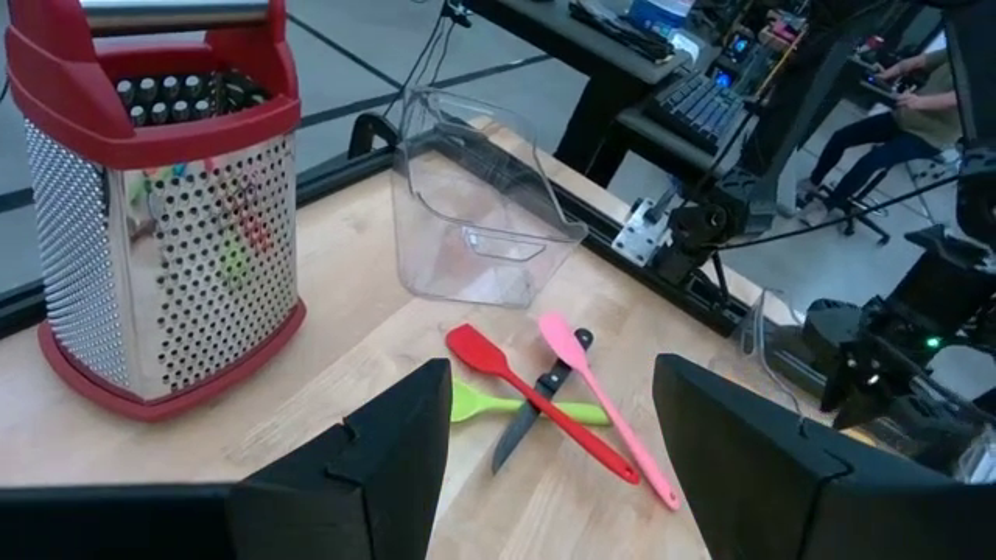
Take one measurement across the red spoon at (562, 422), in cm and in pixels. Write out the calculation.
Physical span ≈ 20.7 cm
Edge pixels: (451, 330), (635, 483)
Span in pixels = √((635 - 451)² + (483 - 330)²) = 239 px
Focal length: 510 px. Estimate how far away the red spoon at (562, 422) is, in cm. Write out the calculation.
Distance = focal length × physical span / span in pixels = 510 × 20.7 / 239 = 44.2 cm
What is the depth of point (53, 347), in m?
0.313
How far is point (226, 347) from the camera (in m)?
0.337
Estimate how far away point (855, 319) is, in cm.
48.8
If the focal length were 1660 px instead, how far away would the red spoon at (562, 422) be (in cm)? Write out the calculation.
Distance = focal length × physical span / span in pixels = 1660 × 20.7 / 239 = 143.8 cm
